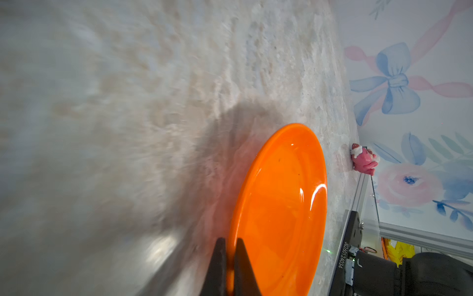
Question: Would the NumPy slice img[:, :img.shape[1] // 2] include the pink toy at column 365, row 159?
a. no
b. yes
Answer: a.

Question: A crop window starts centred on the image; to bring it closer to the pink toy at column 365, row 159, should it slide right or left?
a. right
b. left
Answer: a.

